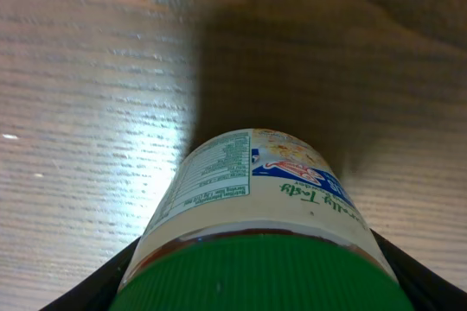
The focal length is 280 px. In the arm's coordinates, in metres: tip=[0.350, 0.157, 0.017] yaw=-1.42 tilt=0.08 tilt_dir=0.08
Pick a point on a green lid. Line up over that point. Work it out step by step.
Green lid: at (264, 272)
Where the gripper would land: (248, 213)
Gap right in the image ≈ 0.004 m
Gap up in the image ≈ 0.030 m (measured parallel to the ground, though from here the point appears below the landing spot)
Image right, in the arm's axes = (cos(yaw), sin(yaw)) = (cos(-1.42), sin(-1.42)) = (0.150, -0.989)
Image up, in the arm's axes = (-sin(yaw), cos(yaw)) = (0.989, 0.150)
Move = gap right × image right + gap up × image up = 0.004 × (0.150, -0.989) + 0.030 × (0.989, 0.150) = (0.030, 0.001) m
Target = tip + move = (0.350, 0.157) + (0.030, 0.001) = (0.380, 0.158) m
Distance to move = √(0.030² + 0.001²) = 0.030 m
Lined up before the move (within 0.02 m)? 0.030 ≥ 0.02, so no
